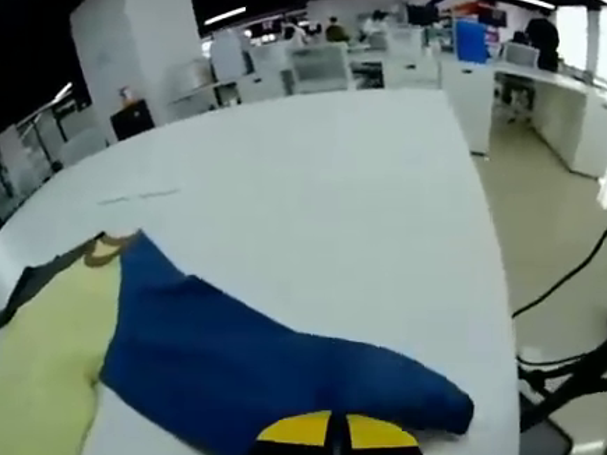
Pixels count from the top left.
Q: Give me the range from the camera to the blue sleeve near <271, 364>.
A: approx. 17.3cm
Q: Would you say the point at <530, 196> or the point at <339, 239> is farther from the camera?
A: the point at <530, 196>
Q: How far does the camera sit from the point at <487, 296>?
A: approx. 18.5cm
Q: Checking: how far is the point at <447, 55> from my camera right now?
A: approx. 183.7cm
